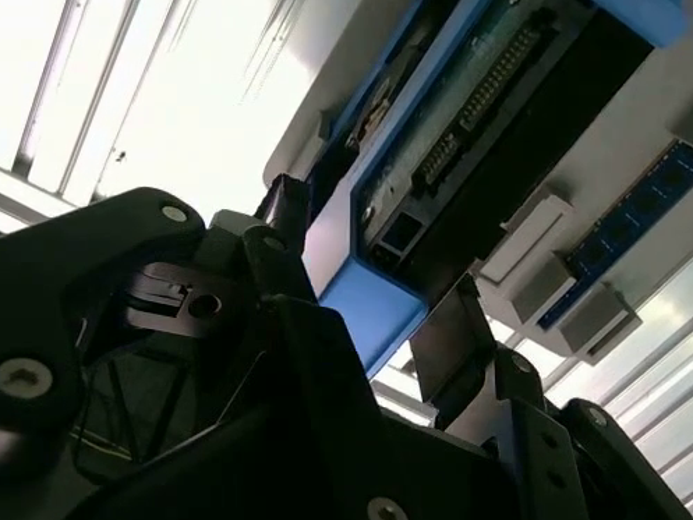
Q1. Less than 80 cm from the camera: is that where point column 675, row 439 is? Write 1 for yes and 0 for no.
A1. 1

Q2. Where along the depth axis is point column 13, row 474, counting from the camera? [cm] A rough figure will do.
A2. Its depth is about 6 cm.

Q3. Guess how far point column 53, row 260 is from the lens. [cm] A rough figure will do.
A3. Point column 53, row 260 sits about 8 cm away.

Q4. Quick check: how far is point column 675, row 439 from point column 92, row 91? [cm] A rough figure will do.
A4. Around 41 cm.

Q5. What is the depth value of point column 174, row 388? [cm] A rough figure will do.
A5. It's roughly 128 cm from the lens.

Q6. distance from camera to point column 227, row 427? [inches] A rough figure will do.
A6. Around 3 in.

